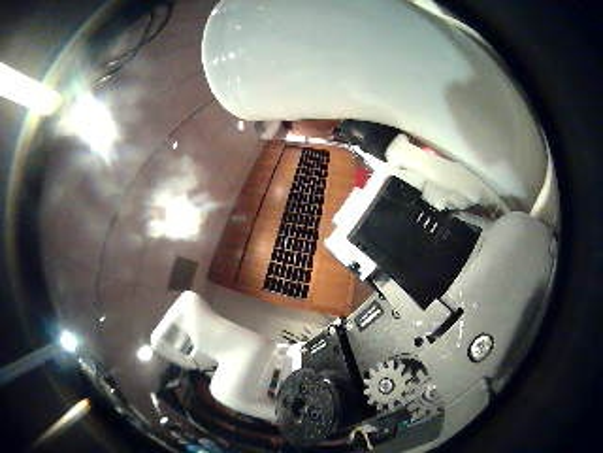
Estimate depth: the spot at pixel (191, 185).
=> ~195.0 cm
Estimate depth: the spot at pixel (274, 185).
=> ~339.5 cm
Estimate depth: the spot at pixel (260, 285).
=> ~264.1 cm
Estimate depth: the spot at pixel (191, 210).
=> ~206.7 cm
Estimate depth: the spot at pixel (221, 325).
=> ~20.3 cm
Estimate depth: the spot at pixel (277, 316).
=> ~246.1 cm
